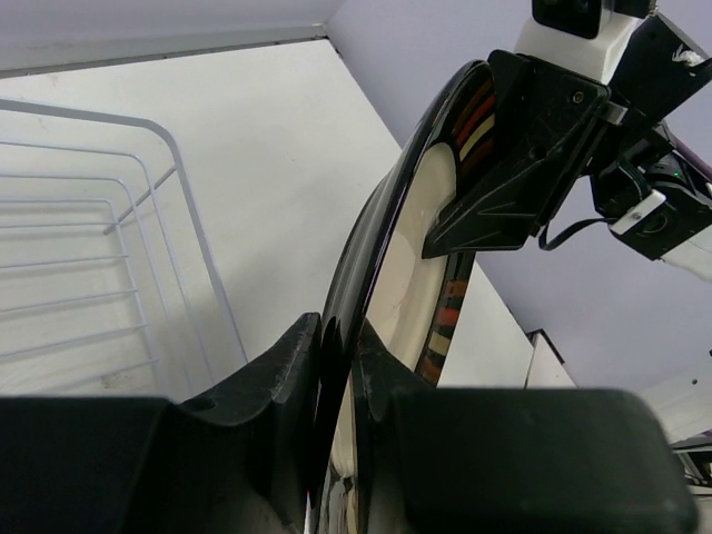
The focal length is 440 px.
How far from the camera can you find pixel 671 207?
0.993 feet

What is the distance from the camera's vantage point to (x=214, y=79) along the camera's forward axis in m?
0.528

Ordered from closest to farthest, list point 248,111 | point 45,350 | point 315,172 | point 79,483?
point 79,483, point 45,350, point 248,111, point 315,172

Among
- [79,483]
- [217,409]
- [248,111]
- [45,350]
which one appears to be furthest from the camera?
[248,111]

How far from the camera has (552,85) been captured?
231 mm

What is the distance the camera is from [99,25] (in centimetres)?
42.7

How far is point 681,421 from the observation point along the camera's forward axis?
0.474m

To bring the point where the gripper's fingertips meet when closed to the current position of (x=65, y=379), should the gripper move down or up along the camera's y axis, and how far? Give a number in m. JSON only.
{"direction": "down", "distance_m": 0.060}

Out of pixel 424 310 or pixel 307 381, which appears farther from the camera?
pixel 424 310

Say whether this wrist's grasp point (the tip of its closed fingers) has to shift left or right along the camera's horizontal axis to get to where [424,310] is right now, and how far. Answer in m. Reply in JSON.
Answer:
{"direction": "right", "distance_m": 0.049}

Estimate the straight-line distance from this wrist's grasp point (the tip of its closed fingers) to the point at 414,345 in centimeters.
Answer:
11.9

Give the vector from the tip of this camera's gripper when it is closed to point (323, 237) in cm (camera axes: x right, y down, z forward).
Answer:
(-3.1, -6.4, 40.8)

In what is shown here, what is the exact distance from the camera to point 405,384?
0.086m

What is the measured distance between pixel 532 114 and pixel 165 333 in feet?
1.068

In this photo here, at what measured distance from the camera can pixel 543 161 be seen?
0.765 feet

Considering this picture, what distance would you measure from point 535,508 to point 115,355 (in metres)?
0.372

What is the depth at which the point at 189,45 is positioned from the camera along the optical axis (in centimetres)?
52.1

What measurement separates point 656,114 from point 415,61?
1.833ft

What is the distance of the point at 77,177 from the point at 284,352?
357mm

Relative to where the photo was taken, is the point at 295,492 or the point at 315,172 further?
the point at 315,172

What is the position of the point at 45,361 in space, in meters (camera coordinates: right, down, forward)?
(-0.219, 0.062, 0.307)

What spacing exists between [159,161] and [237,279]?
141 millimetres

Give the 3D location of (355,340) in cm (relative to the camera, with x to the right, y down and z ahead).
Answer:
(0.1, 1.7, 11.3)

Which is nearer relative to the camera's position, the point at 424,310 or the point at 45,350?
the point at 424,310

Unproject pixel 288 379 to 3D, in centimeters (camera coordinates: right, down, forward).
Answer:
(-1.3, 2.1, 8.8)

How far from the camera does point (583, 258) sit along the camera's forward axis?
78.4 cm

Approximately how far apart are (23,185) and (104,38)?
0.649ft
